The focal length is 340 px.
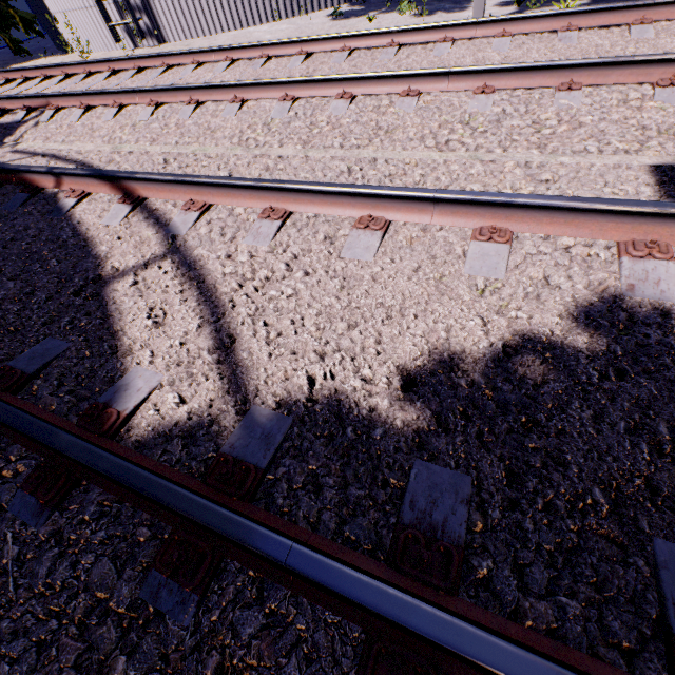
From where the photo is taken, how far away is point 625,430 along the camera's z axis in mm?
1313

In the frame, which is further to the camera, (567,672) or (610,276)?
(610,276)

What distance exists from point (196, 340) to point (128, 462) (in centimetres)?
81

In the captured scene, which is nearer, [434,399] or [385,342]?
[434,399]

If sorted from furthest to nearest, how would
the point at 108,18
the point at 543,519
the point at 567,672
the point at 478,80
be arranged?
1. the point at 108,18
2. the point at 478,80
3. the point at 543,519
4. the point at 567,672

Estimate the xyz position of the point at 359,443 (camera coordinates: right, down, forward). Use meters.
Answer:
(0.09, 0.45, 1.43)

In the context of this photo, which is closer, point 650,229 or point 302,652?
point 302,652

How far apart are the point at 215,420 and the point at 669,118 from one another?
13.7 feet

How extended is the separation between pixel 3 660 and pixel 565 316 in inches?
105

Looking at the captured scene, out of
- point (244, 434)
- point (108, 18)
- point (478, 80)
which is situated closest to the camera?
point (244, 434)

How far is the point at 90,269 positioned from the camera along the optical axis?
8.53ft

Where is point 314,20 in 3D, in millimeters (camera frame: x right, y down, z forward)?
(-577, -8063, 8586)

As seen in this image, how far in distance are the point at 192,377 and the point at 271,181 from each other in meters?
1.61

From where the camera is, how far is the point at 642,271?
5.72 feet

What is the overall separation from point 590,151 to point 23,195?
217 inches

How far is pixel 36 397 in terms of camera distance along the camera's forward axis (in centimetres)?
185

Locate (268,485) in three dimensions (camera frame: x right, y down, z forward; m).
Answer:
(-0.28, 0.60, 1.37)

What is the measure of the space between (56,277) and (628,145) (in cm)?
468

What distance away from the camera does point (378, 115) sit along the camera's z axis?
12.3 feet

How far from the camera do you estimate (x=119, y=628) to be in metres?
1.15

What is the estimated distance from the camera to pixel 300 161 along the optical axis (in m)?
3.42

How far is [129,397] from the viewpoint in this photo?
68.0 inches

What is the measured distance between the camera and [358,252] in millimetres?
2217
